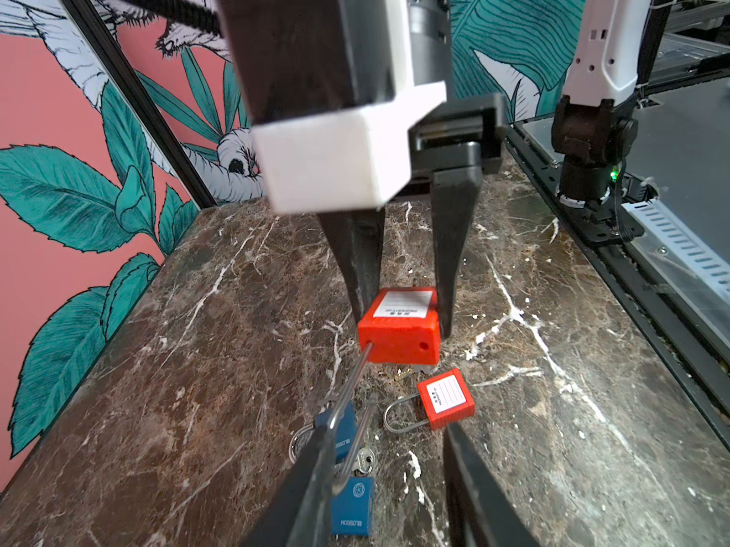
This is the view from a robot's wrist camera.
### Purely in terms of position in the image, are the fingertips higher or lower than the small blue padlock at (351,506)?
Higher

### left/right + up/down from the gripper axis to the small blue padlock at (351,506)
2.7 cm left, then 19.5 cm down

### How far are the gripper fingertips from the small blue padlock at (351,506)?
About 21.4 cm

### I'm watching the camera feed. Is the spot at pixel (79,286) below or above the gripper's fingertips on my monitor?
Above

